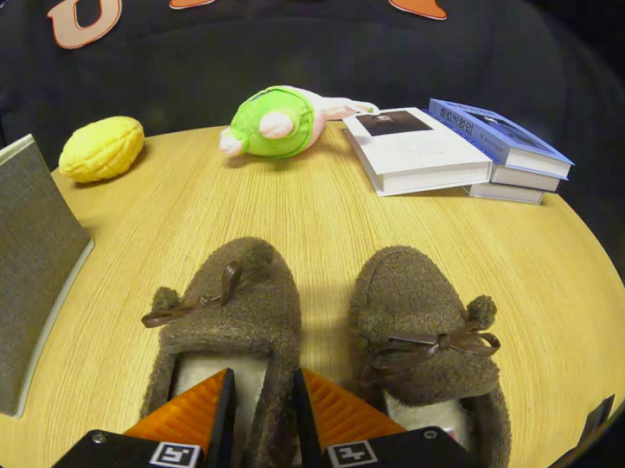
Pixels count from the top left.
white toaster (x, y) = no white toaster in view
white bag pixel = not in frame
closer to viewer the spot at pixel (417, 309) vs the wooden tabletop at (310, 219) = the spot at pixel (417, 309)
